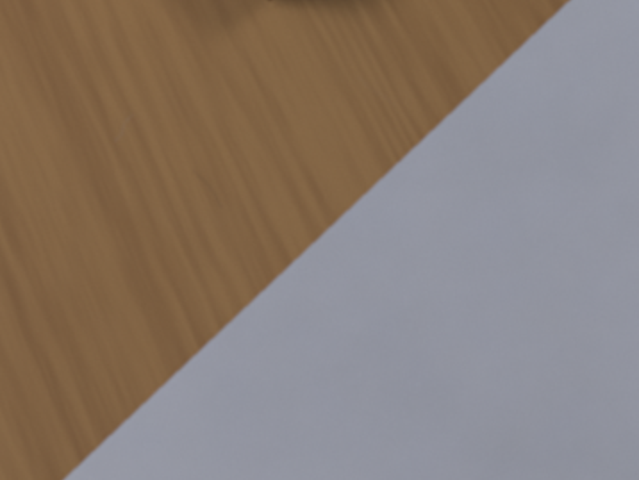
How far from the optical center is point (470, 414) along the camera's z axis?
604mm

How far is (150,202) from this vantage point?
0.663 meters

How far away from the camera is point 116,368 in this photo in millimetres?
637

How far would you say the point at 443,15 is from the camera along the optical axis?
0.672m

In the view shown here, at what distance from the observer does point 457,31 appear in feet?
2.191
